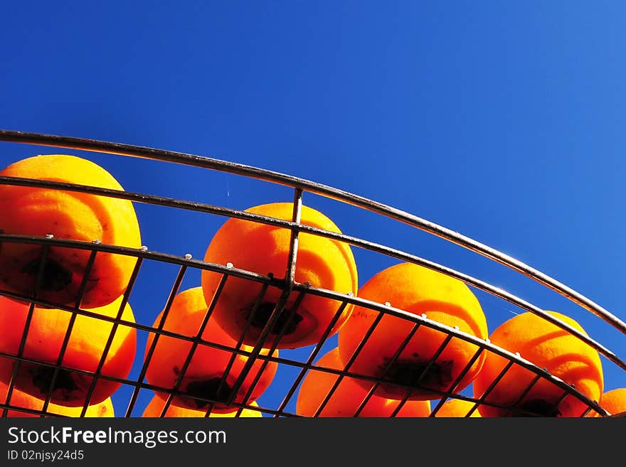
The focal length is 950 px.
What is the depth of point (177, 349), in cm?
42.1
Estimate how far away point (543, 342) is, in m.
0.433
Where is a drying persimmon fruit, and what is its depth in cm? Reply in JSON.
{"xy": [274, 262], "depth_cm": 37.2}
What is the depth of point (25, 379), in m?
0.410
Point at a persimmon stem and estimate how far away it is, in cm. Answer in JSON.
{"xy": [417, 374], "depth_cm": 40.1}
